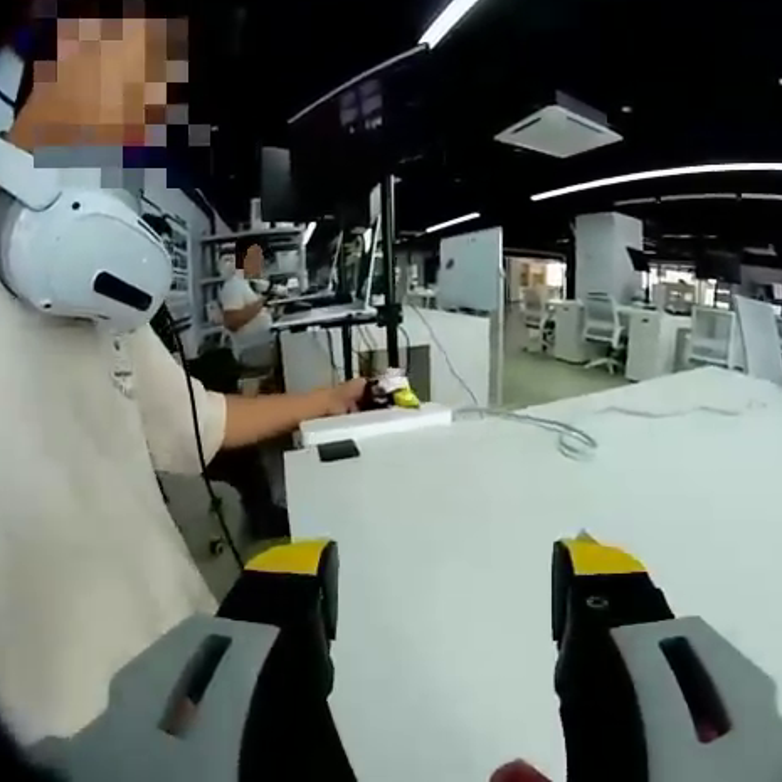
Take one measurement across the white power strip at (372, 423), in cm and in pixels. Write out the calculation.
Physical span: about 22.7 cm
Edge pixels: (299, 436), (452, 411)
Apparent span = sqrt((452 - 299)^2 + (436 - 411)^2) = 155 px
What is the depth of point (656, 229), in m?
5.093
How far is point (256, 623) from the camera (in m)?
0.068
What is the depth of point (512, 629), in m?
0.184
